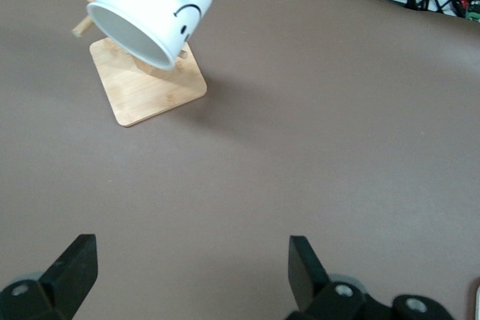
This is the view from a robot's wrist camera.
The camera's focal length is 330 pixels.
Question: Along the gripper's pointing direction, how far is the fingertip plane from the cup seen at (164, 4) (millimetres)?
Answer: Looking down the gripper's axis, the fingertips are behind the cup seen at (164, 4) by 129 millimetres.

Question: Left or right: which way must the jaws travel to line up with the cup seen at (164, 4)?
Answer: From the hand's current position, the cup seen at (164, 4) is to the left.

